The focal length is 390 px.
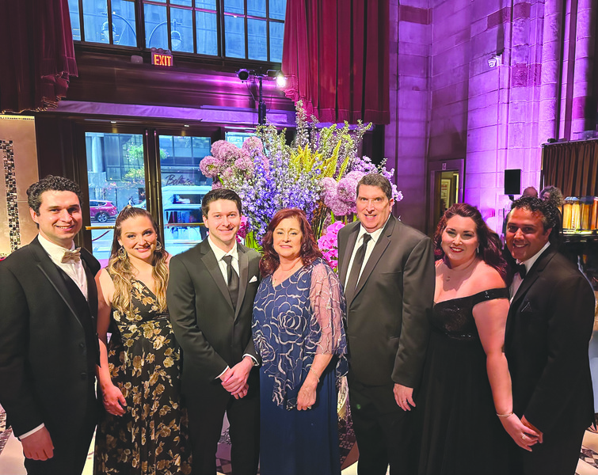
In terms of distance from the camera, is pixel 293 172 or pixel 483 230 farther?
pixel 293 172

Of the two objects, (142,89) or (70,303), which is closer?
(70,303)

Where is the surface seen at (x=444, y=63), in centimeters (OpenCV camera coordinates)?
(206, -246, 557)

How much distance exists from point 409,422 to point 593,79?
16.0 ft

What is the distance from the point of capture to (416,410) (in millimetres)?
1895

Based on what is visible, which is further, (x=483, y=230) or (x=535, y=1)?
(x=535, y=1)

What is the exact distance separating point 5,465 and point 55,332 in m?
1.45

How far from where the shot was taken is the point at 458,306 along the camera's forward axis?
1677 mm

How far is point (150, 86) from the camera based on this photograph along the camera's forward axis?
4652 mm

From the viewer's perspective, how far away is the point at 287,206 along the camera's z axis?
2.14m

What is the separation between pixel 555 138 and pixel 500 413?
4.39m

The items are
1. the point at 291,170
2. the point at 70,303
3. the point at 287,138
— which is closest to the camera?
the point at 70,303

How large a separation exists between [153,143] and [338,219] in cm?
330

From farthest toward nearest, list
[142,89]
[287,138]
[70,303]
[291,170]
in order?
[287,138] > [142,89] > [291,170] > [70,303]

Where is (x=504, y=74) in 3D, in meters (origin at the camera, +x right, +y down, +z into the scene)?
(2.54, -2.02, 4.87)

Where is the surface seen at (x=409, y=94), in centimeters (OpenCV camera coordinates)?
(161, -208, 574)

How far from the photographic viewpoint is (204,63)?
201 inches

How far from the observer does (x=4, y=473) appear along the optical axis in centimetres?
225

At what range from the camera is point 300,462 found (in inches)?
70.6

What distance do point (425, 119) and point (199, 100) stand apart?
328 centimetres

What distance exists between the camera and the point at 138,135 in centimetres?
490

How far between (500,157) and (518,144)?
0.79 feet

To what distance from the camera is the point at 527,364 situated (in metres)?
1.59
